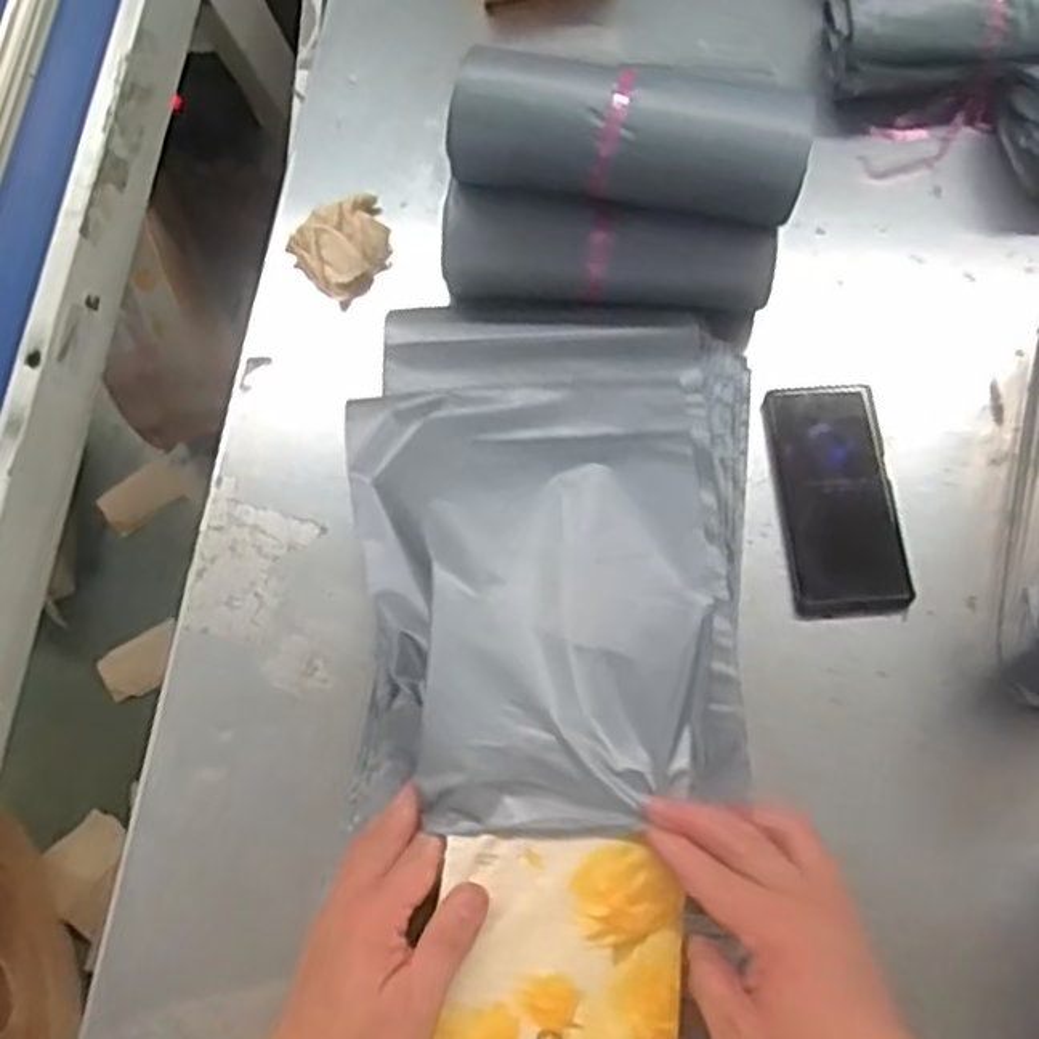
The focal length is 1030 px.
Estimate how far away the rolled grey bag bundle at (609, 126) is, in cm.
70.0
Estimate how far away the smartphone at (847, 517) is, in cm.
70.0
